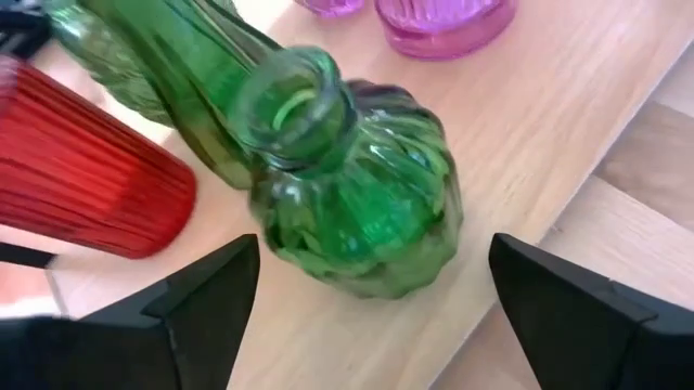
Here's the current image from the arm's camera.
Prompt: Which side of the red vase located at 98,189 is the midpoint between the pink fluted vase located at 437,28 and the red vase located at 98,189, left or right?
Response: right

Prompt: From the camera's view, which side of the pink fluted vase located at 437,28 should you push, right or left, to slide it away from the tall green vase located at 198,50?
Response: left

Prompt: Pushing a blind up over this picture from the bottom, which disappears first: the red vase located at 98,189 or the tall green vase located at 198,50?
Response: the red vase

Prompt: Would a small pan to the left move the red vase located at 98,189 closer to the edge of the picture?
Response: no

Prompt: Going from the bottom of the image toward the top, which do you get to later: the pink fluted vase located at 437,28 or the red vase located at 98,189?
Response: the pink fluted vase

